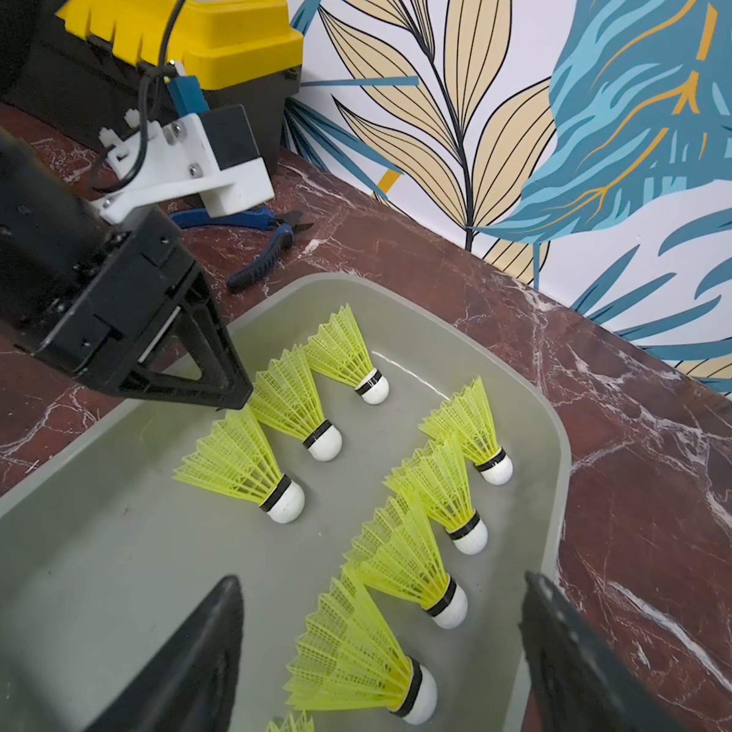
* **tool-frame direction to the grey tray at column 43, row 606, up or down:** down
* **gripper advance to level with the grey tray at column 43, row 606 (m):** 0.077
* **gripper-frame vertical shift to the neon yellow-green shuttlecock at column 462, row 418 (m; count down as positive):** +0.093
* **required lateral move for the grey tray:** left
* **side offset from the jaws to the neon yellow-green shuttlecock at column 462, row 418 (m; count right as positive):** +0.061
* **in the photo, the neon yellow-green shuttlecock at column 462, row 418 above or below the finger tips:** above
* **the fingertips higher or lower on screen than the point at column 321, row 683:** higher
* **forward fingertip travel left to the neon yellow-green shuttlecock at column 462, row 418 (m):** 0.208
